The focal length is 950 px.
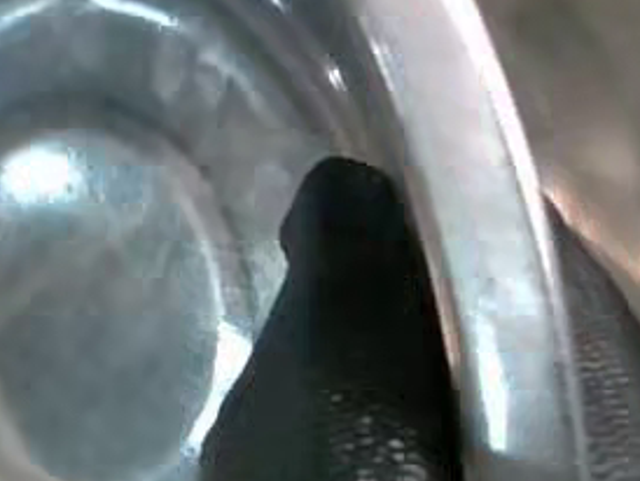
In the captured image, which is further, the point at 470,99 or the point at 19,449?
the point at 19,449

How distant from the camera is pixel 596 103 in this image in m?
0.122

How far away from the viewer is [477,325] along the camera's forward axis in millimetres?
54

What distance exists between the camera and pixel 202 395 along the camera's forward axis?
0.112 meters

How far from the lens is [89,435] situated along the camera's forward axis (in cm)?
12.0

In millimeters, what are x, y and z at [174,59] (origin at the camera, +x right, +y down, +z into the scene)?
(-17, -21, 108)

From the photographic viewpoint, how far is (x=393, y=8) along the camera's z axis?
0.169ft

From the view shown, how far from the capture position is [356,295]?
0.204 feet

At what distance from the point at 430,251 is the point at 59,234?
74 mm

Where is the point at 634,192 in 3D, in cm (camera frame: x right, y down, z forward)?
(4.0, -0.6, 12.0)

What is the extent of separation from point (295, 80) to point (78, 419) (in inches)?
2.01

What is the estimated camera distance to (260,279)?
10.9cm

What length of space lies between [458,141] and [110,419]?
7.8 centimetres

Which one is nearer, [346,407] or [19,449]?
[346,407]

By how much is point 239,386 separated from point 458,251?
1.6cm

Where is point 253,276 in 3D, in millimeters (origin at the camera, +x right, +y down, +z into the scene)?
(-7, 4, 109)

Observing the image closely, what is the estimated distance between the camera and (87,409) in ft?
0.391

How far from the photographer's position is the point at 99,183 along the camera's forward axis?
115 millimetres
